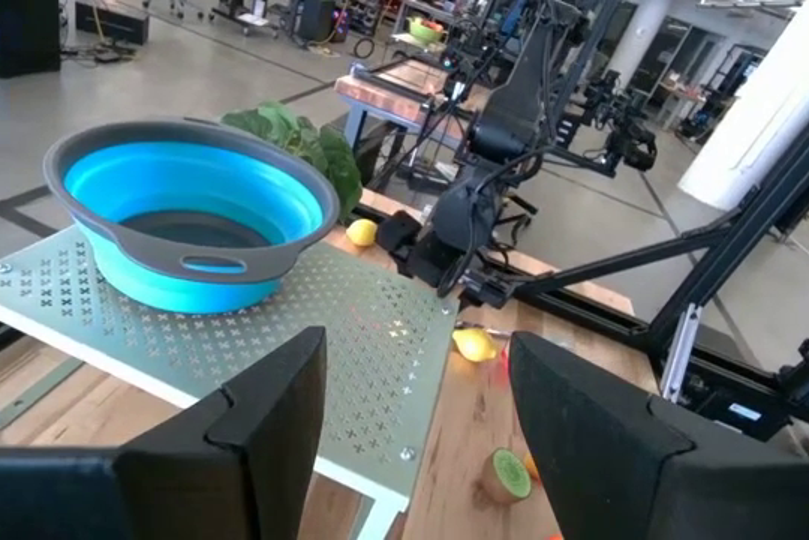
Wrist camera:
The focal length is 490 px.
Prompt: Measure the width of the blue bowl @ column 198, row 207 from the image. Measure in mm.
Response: 166

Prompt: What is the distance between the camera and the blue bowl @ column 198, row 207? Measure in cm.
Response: 43

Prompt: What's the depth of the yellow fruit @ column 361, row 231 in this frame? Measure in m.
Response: 0.78

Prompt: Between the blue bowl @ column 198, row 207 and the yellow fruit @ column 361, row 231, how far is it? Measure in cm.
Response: 37

